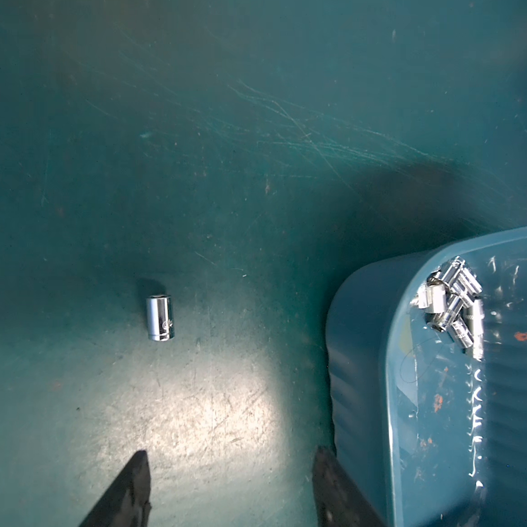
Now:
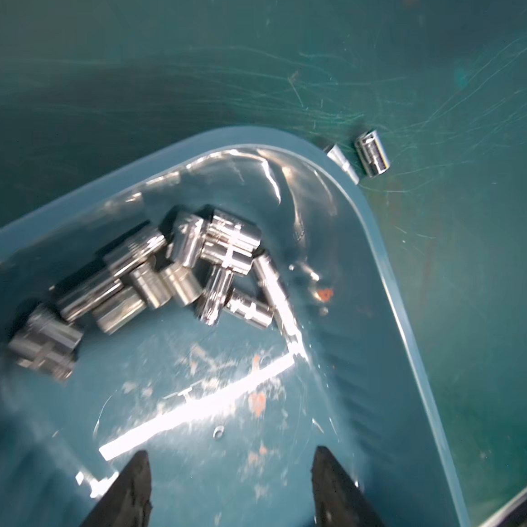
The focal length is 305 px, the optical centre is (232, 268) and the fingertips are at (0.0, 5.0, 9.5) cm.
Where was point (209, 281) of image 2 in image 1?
[448, 303]
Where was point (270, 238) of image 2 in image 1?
[486, 291]
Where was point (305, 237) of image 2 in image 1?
[515, 296]
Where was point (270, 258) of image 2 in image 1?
[483, 303]
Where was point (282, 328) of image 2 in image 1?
[472, 354]
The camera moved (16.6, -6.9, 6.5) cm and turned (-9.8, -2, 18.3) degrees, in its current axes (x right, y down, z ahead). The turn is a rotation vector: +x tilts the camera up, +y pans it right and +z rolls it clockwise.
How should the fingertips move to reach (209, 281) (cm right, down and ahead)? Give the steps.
Same point in image 1: (448, 303)
Lens distortion: small
With the camera's turn undone = (448, 303) rotated by (9.8, 2, -18.3) degrees = (459, 178)
Shift in x = 459 - 209 = 250 px
Pixels from centre = 459 - 232 = 227 px
Depth = (focal length · move right - pixels from centre · move ahead) / shift = (305 · 16.6 - 227 · 6.5) / 250 = (5063 - 1475.5) / 250 = 3587.5 / 250 = 14.3 cm
Right of the camera = (x - centre x) · depth / focal length = (209 - 232) · 14.3 / 305 = -1.1 cm
Down from the camera = (y - centre y) · depth / focal length = (281 - 268) · 14.3 / 305 = 0.6 cm
From the fingertips = (right, down, depth) - fingertips = (-1.1, 0.6, 14.3) - (0.0, 5.0, 9.5) = (-1.1, -4.4, 4.8) cm
Between the fingers? no
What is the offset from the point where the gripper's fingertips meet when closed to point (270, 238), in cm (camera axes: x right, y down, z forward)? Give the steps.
Same point in image 1: (486, 291)
Lens distortion: small
With the camera's turn undone = (486, 291) rotated by (9.8, 2, -18.3) degrees = (497, 152)
Shift in x = 497 - 270 = 227 px
Pixels from centre = 497 - 232 = 265 px
Depth = (focal length · move right - pixels from centre · move ahead) / shift = (305 · 16.6 - 265 · 6.5) / 227 = (5063 - 1722.5) / 227 = 3340.5 / 227 = 14.7 cm
Right of the camera = (x - centre x) · depth / focal length = (270 - 232) · 14.7 / 305 = 1.8 cm
Down from the camera = (y - centre y) · depth / focal length = (238 - 268) · 14.7 / 305 = -1.4 cm
From the fingertips = (right, down, depth) - fingertips = (1.8, -1.4, 14.7) - (0.0, 5.0, 9.5) = (1.8, -6.4, 5.2) cm
Between the fingers? no
